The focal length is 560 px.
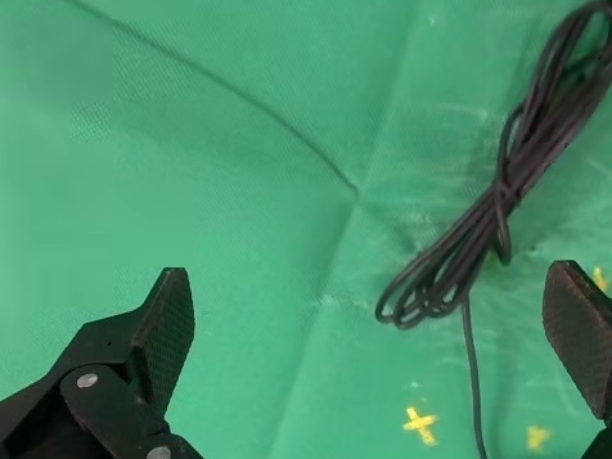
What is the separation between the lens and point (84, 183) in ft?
0.705

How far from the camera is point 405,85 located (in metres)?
0.212

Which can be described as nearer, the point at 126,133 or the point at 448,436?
the point at 126,133

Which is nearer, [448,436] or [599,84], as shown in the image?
[599,84]

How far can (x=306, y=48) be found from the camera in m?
0.208

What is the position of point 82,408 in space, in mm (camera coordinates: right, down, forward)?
(-37, 30, 93)

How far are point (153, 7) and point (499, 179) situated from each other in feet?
0.455

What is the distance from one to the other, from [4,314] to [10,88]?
0.087 m

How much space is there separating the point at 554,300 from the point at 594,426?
0.151 metres

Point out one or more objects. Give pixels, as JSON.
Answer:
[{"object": "cord", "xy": [521, 170]}]

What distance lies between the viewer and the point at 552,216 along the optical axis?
8.90 inches

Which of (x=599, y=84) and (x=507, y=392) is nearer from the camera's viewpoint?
(x=599, y=84)

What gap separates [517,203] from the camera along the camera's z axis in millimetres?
217

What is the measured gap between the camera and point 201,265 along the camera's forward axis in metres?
0.225

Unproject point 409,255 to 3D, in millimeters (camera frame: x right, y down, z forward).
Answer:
(42, 11, 227)

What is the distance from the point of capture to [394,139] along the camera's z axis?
0.217 metres

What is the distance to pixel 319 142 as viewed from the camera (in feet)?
0.708

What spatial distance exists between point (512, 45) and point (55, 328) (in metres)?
0.210
